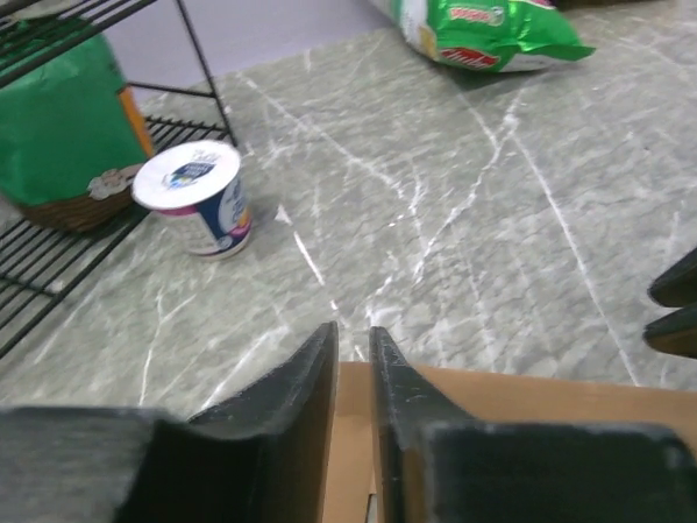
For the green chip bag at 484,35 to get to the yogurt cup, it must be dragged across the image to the left.
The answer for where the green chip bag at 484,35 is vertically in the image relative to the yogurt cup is up.
